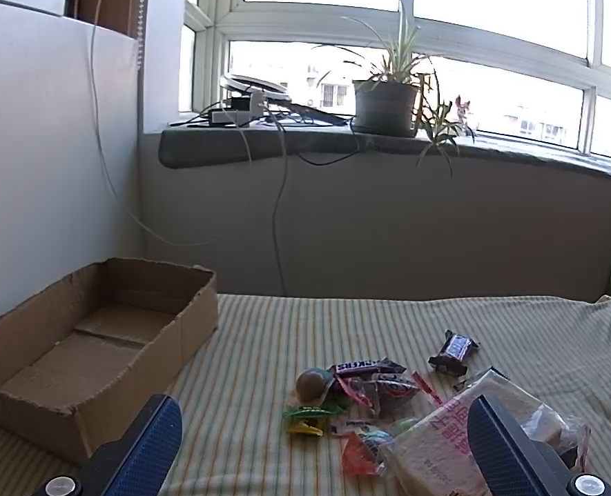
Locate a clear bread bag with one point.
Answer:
(440,454)

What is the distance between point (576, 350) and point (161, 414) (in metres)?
0.497

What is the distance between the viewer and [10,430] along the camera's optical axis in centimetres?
25.9

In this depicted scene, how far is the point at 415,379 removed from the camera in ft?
1.197

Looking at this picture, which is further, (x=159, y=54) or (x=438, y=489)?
(x=159, y=54)

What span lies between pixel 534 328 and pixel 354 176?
47.5 centimetres

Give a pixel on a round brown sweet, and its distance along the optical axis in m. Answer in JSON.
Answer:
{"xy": [312, 383], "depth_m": 0.350}

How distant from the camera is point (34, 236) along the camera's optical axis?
0.464 meters

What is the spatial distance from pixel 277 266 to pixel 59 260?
1.518ft

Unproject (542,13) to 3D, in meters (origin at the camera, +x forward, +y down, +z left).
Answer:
(1.420, -1.041, -0.994)

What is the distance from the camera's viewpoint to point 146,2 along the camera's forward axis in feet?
2.353

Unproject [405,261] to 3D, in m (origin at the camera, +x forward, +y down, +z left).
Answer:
(0.894, 0.027, -0.214)

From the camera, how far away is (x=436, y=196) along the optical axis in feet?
2.804

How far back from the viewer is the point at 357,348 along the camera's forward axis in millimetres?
436

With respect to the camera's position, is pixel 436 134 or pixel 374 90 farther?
pixel 374 90

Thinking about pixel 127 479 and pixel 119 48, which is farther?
pixel 119 48

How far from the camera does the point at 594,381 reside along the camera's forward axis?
36.1 centimetres

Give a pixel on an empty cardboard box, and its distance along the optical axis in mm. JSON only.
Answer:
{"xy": [83, 339], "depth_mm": 413}

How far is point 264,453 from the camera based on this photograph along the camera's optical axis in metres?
0.287

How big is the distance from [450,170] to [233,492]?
76.2cm
